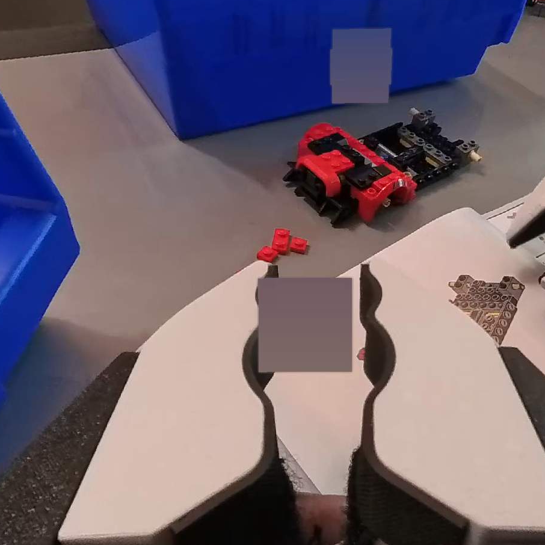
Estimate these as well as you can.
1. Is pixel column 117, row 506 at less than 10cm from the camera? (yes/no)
Yes
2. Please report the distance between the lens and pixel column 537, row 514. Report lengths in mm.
It's 60mm away.
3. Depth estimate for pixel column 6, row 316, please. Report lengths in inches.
Depth: 6.2in.
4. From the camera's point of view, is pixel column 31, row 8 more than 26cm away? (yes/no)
Yes
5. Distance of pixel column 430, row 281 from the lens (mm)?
I'd say 229mm.
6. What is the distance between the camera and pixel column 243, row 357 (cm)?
It's 9.3cm away.
